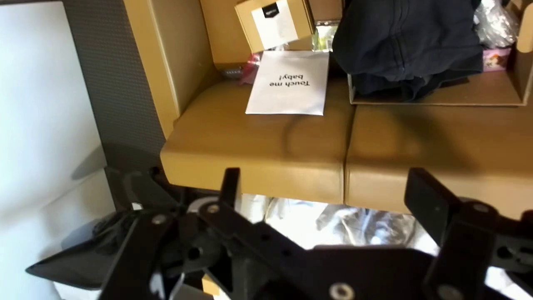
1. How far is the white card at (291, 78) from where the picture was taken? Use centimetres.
96.0 centimetres
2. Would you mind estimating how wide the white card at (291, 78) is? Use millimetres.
232 millimetres
